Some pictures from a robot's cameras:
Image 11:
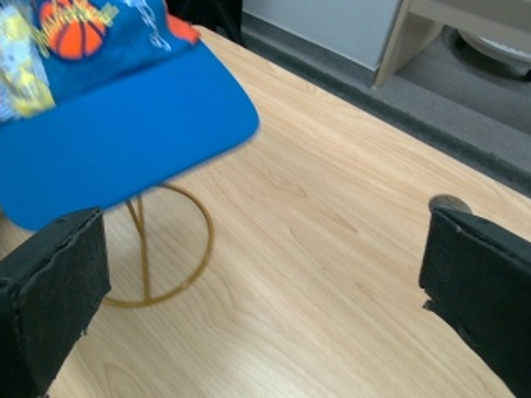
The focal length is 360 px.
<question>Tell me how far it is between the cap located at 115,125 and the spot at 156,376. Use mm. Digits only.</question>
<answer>237</answer>
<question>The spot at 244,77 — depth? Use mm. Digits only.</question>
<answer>589</answer>
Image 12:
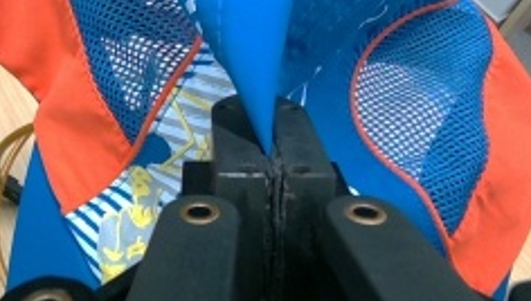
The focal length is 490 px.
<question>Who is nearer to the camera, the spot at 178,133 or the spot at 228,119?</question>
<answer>spot at 228,119</answer>
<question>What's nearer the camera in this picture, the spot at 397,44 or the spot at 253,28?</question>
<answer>spot at 253,28</answer>
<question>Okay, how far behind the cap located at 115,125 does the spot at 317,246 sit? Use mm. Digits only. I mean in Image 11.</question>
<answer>234</answer>
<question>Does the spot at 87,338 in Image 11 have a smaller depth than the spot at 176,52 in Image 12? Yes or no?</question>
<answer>no</answer>
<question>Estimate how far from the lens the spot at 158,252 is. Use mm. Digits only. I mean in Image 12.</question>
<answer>63</answer>
